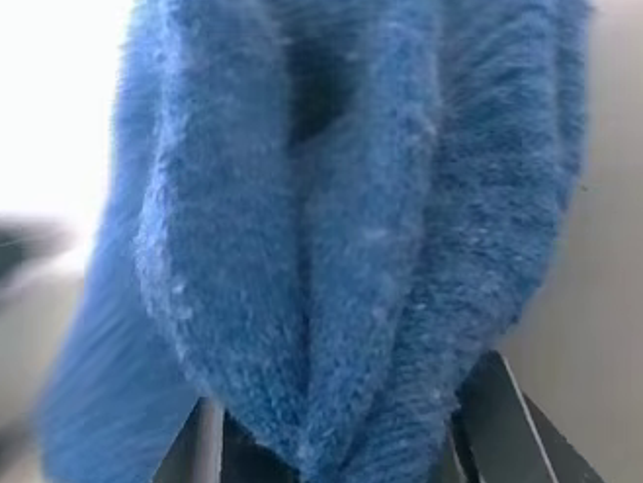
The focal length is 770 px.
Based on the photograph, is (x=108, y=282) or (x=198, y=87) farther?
(x=108, y=282)

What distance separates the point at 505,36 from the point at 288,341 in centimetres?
3.7

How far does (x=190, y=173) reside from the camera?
67mm

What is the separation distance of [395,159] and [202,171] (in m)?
0.017

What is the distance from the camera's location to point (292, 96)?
0.080 meters

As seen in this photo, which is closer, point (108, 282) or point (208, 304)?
point (208, 304)

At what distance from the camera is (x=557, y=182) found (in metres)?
0.073

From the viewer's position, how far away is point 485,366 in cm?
7.2

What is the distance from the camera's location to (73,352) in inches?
4.34

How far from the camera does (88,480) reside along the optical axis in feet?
0.351

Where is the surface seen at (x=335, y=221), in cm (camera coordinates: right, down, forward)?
(0.1, -0.2, 6.8)

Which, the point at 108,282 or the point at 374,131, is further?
the point at 108,282

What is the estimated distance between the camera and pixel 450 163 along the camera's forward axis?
73mm

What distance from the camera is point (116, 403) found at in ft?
0.338

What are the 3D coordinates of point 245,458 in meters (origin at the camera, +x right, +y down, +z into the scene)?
(-0.006, 0.018, 0.063)

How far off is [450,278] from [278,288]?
0.015 meters

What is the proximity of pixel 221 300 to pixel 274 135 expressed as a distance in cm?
1.7

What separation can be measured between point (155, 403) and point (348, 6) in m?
0.055

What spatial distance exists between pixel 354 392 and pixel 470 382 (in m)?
0.014

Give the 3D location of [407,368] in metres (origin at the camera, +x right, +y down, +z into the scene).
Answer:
(0.007, 0.011, 0.064)

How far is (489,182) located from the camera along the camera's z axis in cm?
7.2
